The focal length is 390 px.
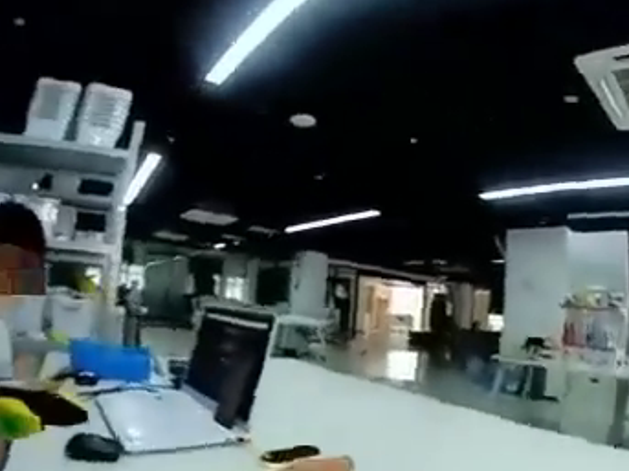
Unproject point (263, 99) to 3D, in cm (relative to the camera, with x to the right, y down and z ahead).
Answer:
(-42.7, -118.8, 319.4)

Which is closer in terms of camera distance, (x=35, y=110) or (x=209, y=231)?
(x=35, y=110)

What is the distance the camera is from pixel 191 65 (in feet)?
8.903

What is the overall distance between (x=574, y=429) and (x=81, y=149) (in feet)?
12.796

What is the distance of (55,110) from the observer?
1.895 m

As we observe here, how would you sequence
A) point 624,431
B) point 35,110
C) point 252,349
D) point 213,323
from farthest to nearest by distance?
point 624,431
point 35,110
point 213,323
point 252,349

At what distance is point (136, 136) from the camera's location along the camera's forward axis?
80.10 inches

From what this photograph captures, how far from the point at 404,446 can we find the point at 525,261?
15.799ft

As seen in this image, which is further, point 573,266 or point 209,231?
point 209,231

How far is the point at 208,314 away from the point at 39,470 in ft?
2.034

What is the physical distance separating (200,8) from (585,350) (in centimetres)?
417.9

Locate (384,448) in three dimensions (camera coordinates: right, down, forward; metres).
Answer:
(0.146, 0.423, 0.687)

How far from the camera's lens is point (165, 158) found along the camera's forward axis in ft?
14.242

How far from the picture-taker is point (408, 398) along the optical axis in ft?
3.734

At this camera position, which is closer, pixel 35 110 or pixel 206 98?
pixel 35 110

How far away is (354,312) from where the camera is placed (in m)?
5.190

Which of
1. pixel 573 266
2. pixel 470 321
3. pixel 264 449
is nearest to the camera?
pixel 264 449

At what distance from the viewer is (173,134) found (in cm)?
381.3

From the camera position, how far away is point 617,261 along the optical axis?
3.054 m

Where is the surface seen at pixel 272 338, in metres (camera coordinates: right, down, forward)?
(-0.080, 0.195, 0.716)

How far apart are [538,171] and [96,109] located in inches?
151.79

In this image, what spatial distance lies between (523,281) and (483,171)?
6.056 feet

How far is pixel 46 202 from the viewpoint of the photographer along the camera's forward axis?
1905 mm
